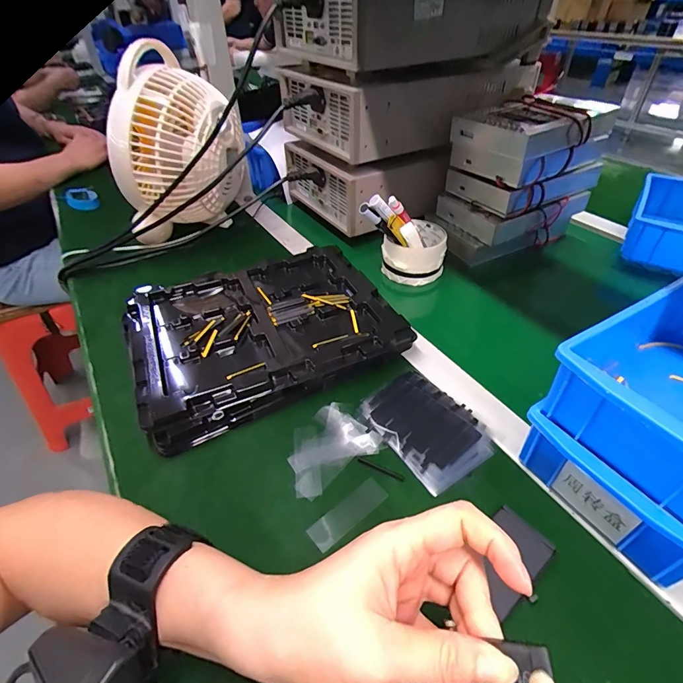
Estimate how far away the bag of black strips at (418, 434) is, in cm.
36.6
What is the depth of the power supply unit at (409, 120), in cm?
61.5
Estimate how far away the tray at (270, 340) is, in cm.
43.8
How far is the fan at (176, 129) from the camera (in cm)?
55.0
